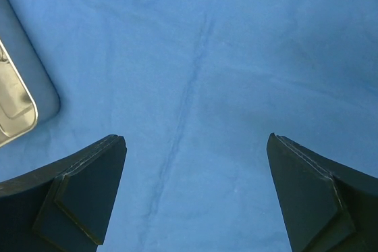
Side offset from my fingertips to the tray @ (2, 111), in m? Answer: 0.298m left
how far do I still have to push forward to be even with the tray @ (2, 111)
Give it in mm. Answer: 170mm
